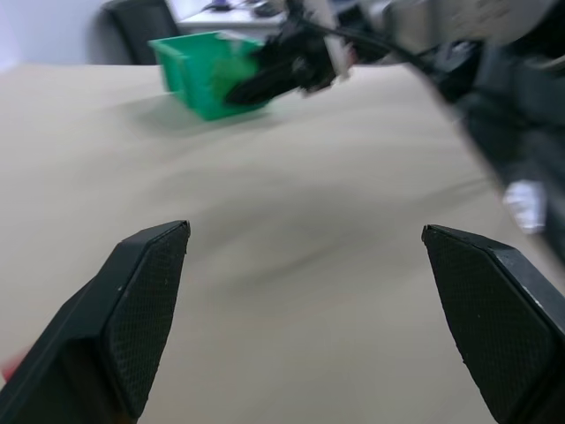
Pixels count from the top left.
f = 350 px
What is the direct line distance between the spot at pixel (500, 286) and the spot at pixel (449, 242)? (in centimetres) 2.2 centimetres
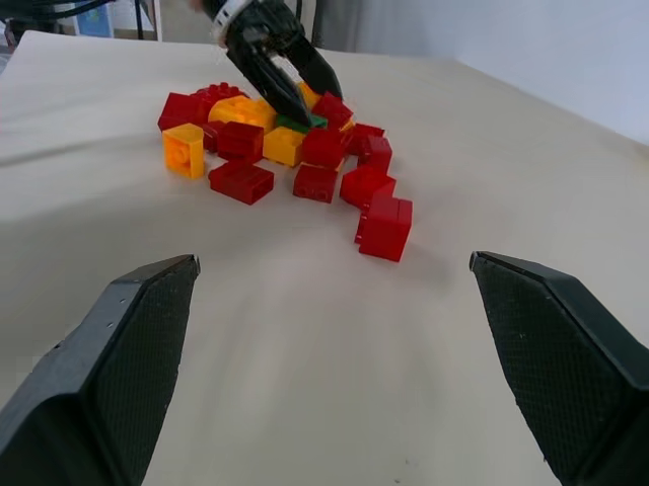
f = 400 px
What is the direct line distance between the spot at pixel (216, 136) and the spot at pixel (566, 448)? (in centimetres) 31.9 centimetres
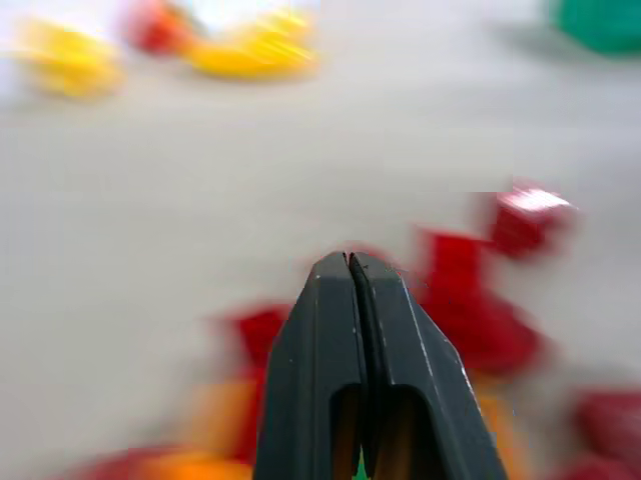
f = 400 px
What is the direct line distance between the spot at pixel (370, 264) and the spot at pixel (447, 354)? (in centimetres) 2.7 centimetres
